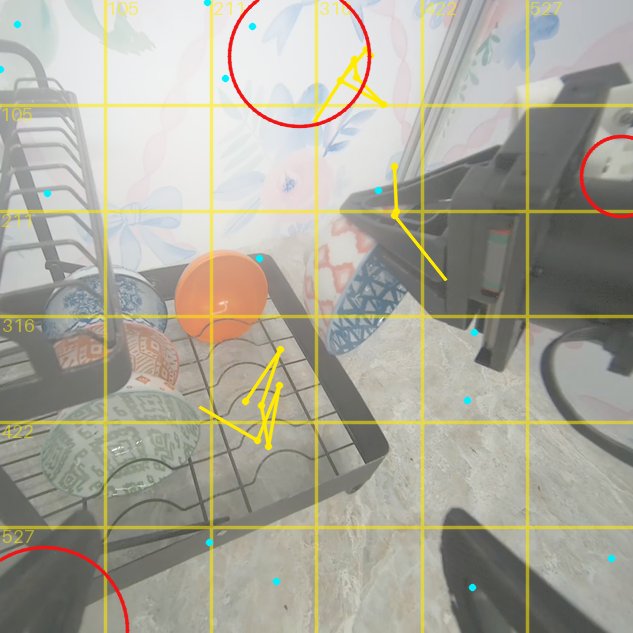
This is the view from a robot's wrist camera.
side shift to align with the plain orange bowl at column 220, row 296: left 5.5 cm
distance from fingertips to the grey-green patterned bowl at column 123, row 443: 27.6 cm
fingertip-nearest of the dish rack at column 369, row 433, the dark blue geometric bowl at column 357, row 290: the dark blue geometric bowl
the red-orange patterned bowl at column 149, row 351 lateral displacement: left 10.4 cm
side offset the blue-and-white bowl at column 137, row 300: left 13.2 cm
